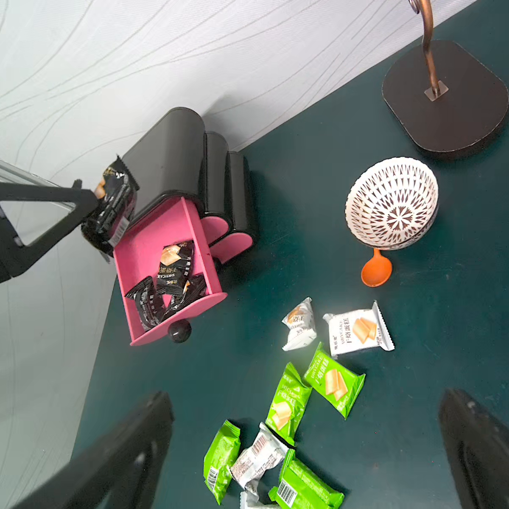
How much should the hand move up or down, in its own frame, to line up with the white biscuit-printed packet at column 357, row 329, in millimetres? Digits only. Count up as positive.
-157

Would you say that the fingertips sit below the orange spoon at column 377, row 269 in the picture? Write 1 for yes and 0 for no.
1

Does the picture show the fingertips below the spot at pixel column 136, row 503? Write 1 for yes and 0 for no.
0

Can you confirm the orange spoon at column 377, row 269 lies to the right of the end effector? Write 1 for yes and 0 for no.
1

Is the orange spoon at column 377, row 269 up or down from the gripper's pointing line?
down

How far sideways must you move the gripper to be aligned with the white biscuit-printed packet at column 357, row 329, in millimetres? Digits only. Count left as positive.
-73

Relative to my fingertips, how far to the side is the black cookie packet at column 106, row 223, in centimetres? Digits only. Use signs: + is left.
+16.5

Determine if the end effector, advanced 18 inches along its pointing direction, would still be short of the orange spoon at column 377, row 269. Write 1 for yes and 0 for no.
0

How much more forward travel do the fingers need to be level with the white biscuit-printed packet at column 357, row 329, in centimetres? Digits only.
21.7

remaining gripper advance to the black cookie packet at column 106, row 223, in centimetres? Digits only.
16.2

